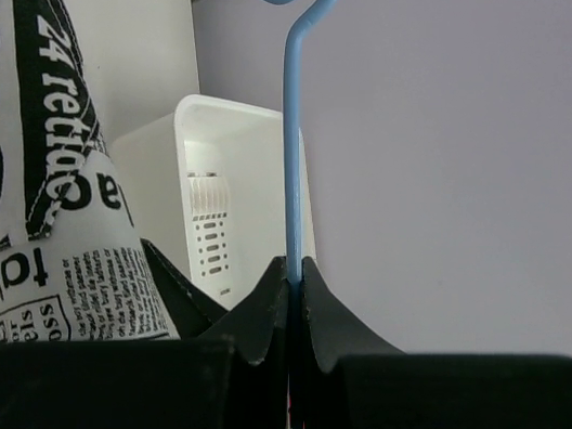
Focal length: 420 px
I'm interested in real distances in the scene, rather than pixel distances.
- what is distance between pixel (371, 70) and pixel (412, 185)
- 7 inches
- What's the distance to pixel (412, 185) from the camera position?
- 24 inches
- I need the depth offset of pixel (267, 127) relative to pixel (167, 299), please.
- 16 inches
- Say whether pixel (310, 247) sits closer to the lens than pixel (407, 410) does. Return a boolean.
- false
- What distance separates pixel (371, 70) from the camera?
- 25 inches
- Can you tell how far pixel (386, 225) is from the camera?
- 25 inches
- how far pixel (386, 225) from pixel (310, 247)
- 5 inches
